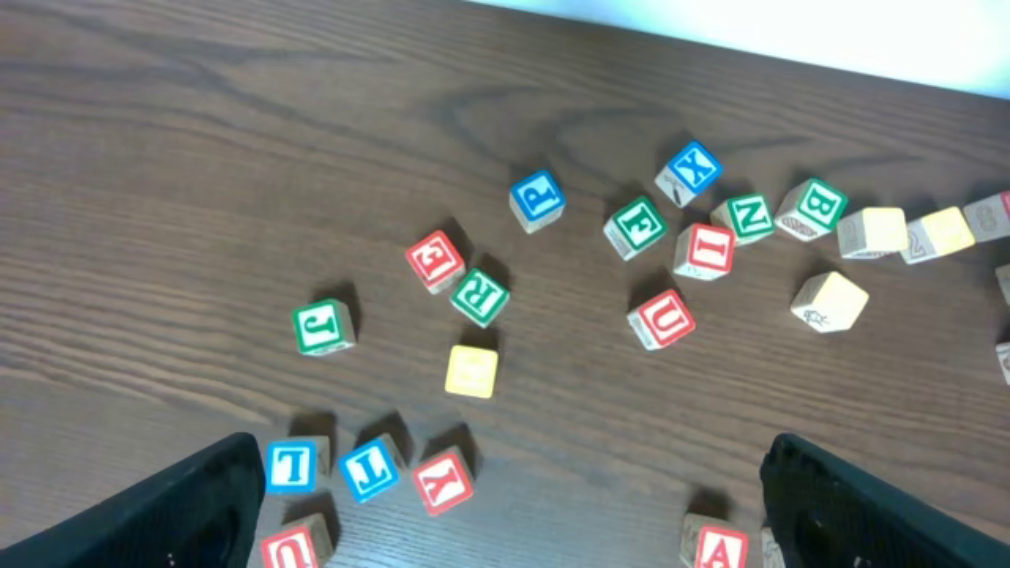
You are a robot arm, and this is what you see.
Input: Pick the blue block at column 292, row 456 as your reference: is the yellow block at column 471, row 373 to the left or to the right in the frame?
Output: right
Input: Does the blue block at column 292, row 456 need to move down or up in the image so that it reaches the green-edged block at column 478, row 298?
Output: up
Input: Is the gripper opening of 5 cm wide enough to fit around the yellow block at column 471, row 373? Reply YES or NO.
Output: YES
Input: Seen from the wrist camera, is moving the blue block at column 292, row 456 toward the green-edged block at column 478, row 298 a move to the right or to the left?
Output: right
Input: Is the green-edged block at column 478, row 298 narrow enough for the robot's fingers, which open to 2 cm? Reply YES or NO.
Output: NO
